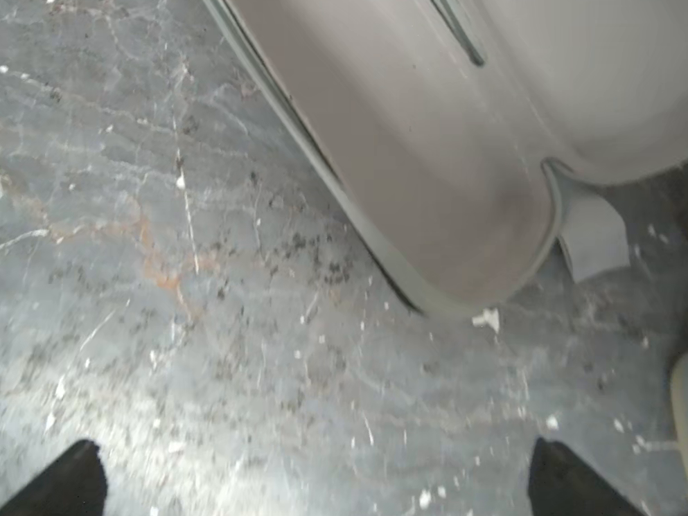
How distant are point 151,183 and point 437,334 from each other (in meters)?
0.131

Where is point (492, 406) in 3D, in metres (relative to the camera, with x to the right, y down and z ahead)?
(0.060, 0.055, 0.199)

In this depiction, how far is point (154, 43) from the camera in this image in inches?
7.18

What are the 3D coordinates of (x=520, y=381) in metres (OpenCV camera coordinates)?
(0.071, 0.045, 0.199)

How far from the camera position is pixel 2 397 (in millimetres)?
191

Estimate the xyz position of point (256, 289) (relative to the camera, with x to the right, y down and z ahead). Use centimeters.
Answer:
(-3.6, 1.1, 19.2)

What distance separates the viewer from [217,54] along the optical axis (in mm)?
184

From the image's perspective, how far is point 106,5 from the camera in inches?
7.10

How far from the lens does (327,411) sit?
0.197 meters

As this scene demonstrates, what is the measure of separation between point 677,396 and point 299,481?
155 mm

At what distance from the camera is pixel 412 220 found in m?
0.192

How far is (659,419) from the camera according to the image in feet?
0.663

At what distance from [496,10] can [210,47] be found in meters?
0.121

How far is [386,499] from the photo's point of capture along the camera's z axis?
0.658 feet

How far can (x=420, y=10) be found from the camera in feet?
0.608

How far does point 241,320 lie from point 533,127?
14.1 cm

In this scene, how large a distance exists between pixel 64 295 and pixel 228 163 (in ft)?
0.273
